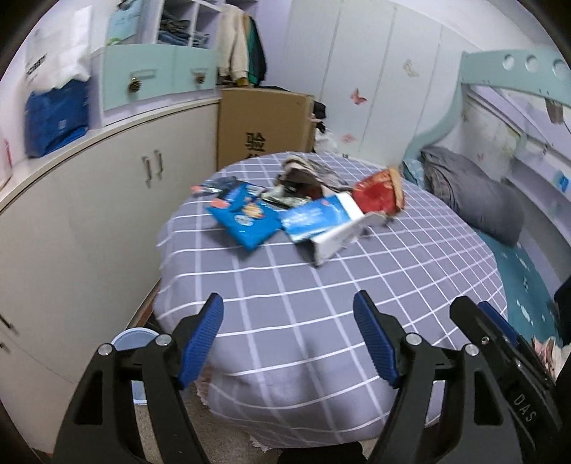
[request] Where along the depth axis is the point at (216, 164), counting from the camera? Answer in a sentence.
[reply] The range from the camera to the point at (216, 164) is 1.166 m.
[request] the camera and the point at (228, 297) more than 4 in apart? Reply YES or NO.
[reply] YES.
